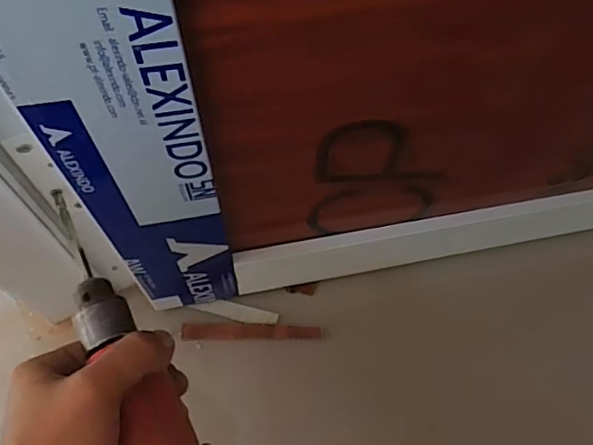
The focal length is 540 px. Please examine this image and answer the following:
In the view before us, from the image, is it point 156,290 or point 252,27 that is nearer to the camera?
point 252,27

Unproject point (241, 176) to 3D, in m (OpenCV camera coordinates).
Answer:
(-0.039, -0.033, 0.386)

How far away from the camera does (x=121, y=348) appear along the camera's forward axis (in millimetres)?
285

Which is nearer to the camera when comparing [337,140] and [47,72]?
[47,72]

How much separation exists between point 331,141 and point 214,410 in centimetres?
47.2

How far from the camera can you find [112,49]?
9.16 inches

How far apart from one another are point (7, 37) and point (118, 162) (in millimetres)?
97

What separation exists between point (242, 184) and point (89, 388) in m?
0.177

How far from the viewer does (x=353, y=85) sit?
1.034ft

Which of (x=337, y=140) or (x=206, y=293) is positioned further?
(x=206, y=293)

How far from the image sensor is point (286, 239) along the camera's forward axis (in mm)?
475

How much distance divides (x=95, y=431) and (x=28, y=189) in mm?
170

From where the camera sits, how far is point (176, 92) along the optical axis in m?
0.265

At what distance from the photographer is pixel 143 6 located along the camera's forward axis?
0.710 feet

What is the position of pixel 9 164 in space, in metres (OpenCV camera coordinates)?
(-0.175, -0.036, 0.335)

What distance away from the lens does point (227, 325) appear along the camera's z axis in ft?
1.764

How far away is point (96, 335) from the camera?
323mm

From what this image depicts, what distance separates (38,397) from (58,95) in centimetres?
14.9

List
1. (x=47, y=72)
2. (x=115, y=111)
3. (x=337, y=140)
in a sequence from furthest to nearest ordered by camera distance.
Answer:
(x=337, y=140) → (x=115, y=111) → (x=47, y=72)

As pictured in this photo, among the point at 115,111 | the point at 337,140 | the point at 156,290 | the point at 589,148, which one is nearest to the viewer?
the point at 115,111

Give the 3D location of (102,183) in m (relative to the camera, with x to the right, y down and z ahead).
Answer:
(-0.114, -0.023, 0.321)

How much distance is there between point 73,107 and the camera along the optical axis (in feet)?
0.851

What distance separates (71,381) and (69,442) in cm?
2.9
